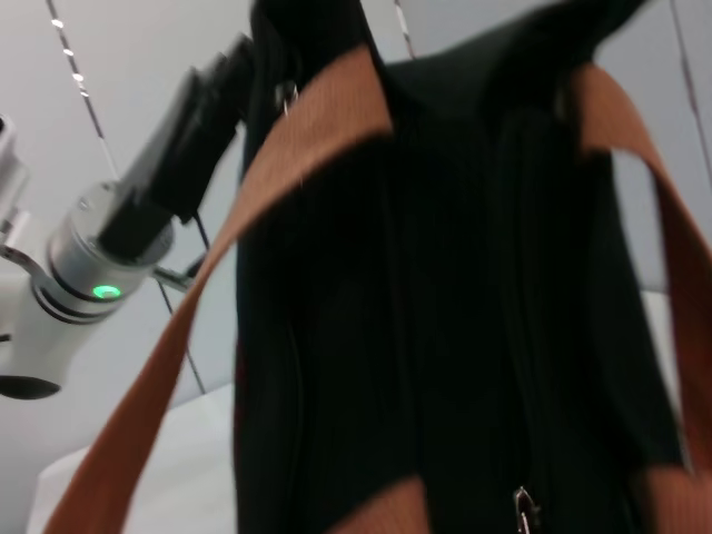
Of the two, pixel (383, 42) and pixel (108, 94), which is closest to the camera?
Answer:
pixel (108, 94)
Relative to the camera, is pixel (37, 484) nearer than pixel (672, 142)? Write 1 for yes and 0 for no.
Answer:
0
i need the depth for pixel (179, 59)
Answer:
~781 millimeters
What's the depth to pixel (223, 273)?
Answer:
~828 millimeters
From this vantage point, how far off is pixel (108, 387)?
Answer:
~784 millimeters
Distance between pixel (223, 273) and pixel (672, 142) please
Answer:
~514 millimeters
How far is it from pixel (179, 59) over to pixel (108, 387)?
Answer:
~387 millimeters
